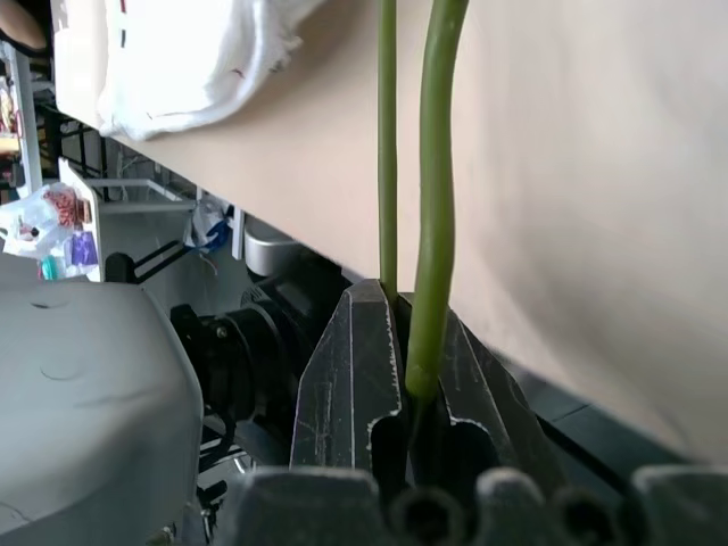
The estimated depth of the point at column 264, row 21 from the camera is fifteen centimetres.
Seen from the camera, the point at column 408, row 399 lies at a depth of six centimetres.
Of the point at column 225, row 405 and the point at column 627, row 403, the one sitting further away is the point at column 225, row 405.
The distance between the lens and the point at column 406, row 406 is six centimetres.
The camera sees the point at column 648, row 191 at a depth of nine centimetres.
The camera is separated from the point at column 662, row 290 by nine centimetres.
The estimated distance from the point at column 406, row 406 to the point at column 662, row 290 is seven centimetres.
